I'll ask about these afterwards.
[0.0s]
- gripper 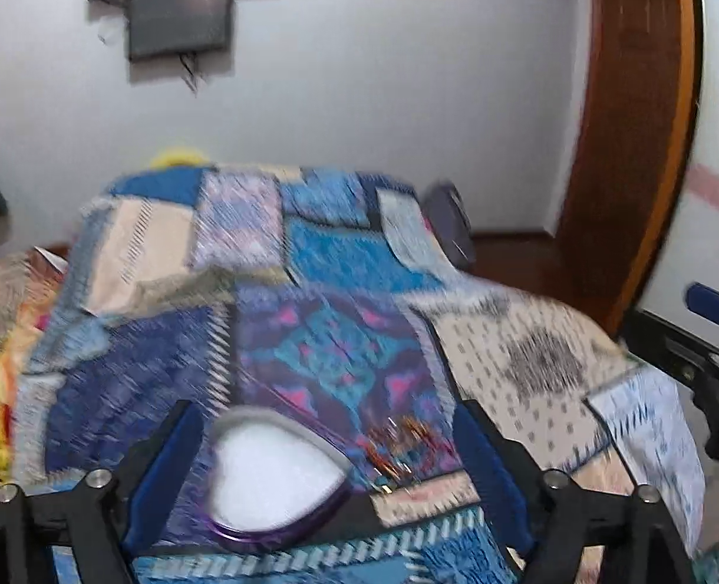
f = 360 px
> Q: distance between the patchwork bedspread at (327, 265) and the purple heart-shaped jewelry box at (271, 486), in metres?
0.481 metres.
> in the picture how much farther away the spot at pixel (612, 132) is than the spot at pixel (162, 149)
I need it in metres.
0.286 metres.
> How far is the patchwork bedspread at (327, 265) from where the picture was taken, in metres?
0.650 metres.
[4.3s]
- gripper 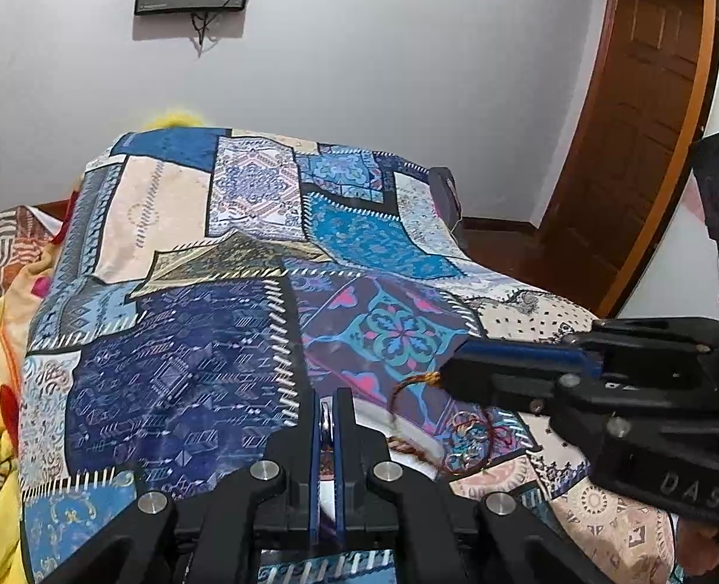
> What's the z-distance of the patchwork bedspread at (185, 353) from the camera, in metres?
0.252 metres.
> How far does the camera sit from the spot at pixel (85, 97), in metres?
0.928 metres.
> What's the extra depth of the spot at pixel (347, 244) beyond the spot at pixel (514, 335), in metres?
0.233 metres.
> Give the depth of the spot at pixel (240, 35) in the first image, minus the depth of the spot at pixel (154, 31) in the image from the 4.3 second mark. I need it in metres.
0.183 metres.
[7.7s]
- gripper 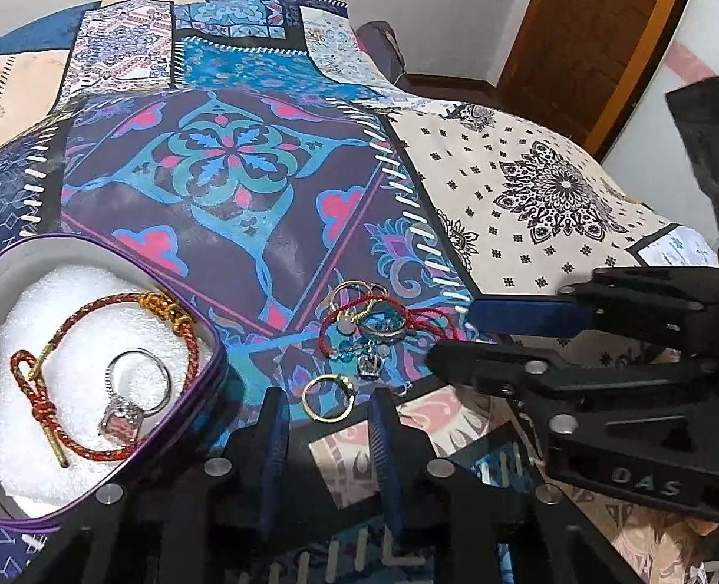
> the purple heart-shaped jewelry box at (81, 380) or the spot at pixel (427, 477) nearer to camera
The spot at pixel (427, 477).
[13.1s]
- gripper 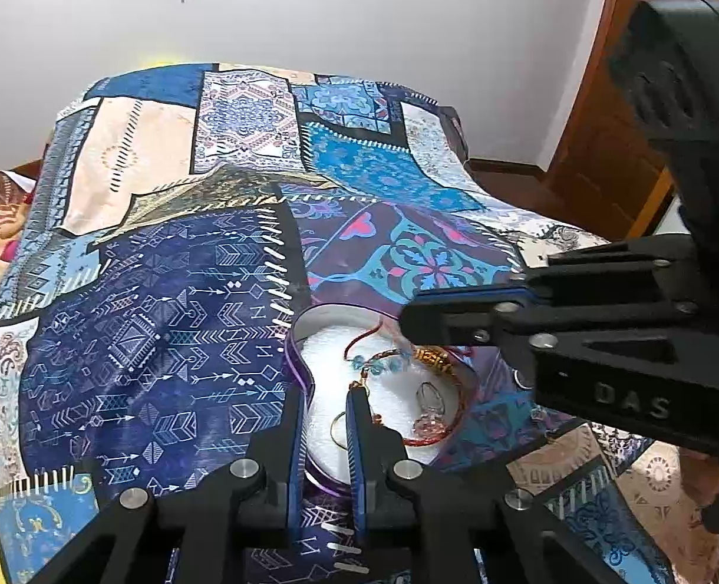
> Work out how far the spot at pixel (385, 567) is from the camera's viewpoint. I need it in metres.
0.123 metres.
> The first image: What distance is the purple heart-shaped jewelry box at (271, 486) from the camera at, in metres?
0.200 metres.
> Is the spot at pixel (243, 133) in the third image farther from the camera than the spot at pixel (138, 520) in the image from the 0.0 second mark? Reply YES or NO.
YES.
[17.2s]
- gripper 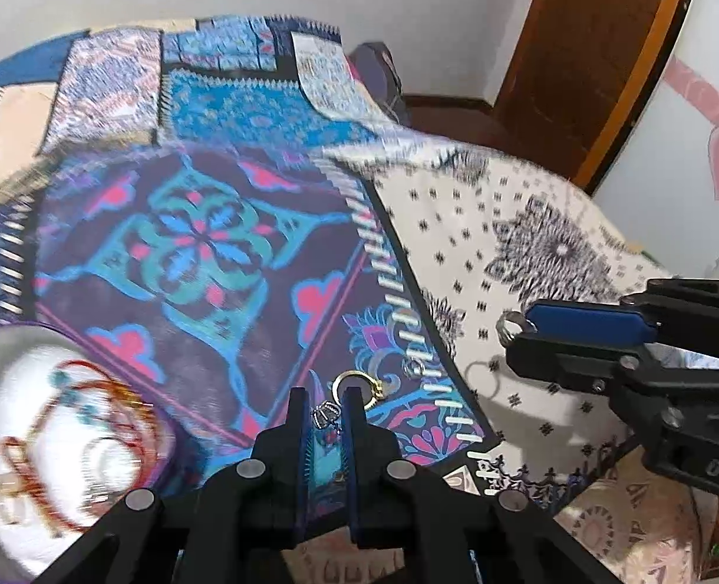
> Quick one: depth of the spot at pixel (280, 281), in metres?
0.169 metres.
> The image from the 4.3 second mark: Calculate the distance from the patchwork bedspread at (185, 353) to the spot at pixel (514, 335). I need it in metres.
0.345 metres.
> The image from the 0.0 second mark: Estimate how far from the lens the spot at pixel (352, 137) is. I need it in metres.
1.485 metres.
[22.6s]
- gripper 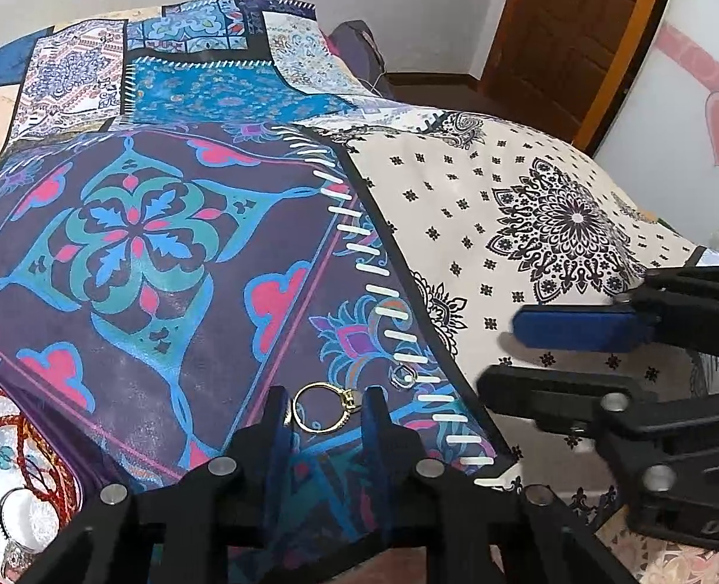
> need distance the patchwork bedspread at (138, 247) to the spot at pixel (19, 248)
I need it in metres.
0.063 metres.
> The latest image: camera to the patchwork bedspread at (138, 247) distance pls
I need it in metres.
0.121 metres.
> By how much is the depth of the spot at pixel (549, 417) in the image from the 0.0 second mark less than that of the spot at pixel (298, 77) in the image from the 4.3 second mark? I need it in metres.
0.964 metres.
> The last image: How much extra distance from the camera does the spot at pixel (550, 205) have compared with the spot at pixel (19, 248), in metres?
0.081 metres.
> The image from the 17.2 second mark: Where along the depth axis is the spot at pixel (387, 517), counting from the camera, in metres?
0.068 metres.
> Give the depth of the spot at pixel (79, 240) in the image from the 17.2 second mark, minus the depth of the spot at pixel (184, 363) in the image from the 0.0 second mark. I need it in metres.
-0.150 metres.
